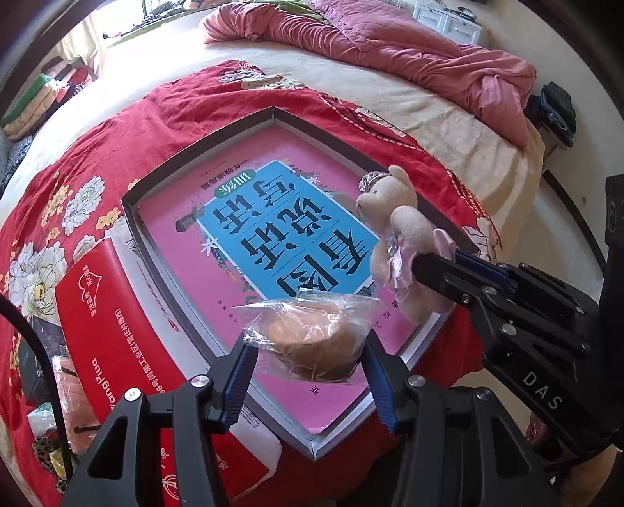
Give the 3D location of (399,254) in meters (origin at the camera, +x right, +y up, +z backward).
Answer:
(0.052, 0.011, -0.132)

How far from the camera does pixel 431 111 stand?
0.341 metres

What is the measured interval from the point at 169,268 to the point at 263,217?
0.333 ft

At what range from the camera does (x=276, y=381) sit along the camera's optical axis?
0.163 m

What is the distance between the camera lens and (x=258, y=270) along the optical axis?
19.8 centimetres

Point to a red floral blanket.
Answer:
(97, 156)

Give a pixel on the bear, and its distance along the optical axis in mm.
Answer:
[402,229], 125 mm

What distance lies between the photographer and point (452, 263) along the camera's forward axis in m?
0.109

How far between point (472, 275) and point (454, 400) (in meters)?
0.063

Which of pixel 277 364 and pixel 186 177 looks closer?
pixel 277 364

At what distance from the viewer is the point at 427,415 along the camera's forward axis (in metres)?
0.057

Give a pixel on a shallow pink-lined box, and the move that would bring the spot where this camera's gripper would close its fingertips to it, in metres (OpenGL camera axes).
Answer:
(203, 140), offset (-0.124, 0.190, -0.098)

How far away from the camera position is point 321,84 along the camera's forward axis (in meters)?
0.359

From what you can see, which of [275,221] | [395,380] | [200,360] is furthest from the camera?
[275,221]

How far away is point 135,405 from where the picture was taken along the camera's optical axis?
2.21 inches

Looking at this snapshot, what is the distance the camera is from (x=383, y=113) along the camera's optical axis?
31.4 centimetres

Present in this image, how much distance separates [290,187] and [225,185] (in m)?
0.070

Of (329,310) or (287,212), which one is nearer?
(329,310)

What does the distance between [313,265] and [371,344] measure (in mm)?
112

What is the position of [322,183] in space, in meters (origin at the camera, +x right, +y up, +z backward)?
(0.013, 0.093, -0.239)
